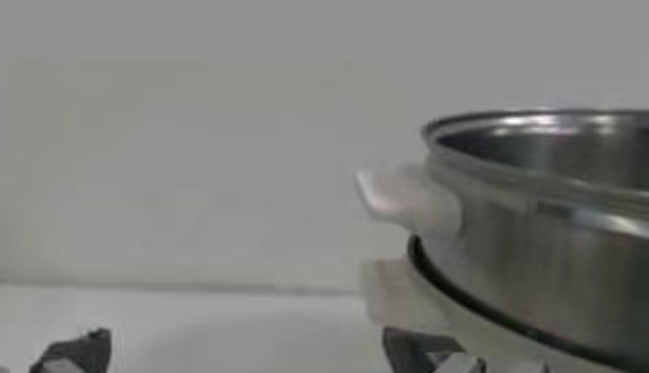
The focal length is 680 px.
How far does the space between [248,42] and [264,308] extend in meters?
0.264

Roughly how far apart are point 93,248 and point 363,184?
1.436ft

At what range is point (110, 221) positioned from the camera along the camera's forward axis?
0.696 metres

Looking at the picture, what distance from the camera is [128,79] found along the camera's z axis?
66.2 centimetres

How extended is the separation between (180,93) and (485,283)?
1.430 ft

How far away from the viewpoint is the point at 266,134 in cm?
68.7

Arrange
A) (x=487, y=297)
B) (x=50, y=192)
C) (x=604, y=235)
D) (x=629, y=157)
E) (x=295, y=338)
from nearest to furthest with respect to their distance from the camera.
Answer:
(x=604, y=235) → (x=487, y=297) → (x=629, y=157) → (x=295, y=338) → (x=50, y=192)

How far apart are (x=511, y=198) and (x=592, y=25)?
448 mm

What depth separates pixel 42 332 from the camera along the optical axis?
0.586m

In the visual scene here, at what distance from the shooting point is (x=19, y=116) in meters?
0.661

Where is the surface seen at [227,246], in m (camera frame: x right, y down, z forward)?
(-0.105, 0.063, 0.712)

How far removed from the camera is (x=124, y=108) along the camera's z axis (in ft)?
2.194

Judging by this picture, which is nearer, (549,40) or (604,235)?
(604,235)

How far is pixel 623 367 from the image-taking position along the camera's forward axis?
0.279 m

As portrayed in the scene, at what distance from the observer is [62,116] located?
66.5 cm

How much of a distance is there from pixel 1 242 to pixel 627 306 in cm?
62.3

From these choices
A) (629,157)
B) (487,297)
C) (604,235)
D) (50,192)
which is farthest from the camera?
(50,192)

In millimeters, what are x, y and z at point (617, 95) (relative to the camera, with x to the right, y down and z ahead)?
(277, -88, 705)

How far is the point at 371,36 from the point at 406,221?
1.214 ft

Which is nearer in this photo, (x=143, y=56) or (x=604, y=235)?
(x=604, y=235)

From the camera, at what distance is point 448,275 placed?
34.3 cm

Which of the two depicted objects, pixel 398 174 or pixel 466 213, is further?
pixel 398 174

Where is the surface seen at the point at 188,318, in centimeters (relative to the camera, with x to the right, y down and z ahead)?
(-13.3, 12.7, 64.3)
